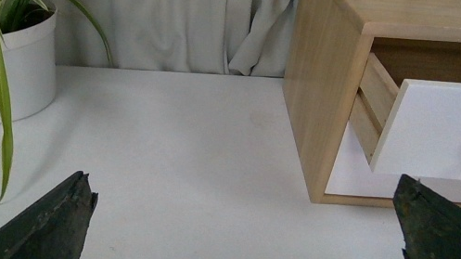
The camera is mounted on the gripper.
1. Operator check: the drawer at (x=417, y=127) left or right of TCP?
Pretty sure it's right.
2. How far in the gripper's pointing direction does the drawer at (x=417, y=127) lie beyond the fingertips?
About 5.4 inches.
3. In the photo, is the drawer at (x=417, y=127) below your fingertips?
No.
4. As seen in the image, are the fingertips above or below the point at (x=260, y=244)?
In the image, the fingertips are above the point at (x=260, y=244).
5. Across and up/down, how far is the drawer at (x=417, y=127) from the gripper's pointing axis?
You'd move 5.4 inches to the right and 2.5 inches down.
